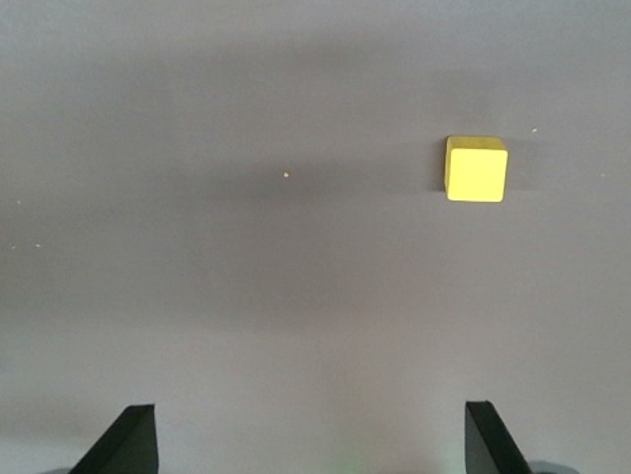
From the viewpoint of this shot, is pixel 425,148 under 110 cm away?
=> Yes
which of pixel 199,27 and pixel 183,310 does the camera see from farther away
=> Pixel 183,310 is the farther one.
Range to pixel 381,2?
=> Maybe 45.3 cm.
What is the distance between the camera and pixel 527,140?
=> About 48.2 cm from the camera.
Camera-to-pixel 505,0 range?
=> That's 43.5 cm.
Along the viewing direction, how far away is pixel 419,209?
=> 53.1 cm.
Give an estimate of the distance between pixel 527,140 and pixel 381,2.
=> Around 18.6 cm.
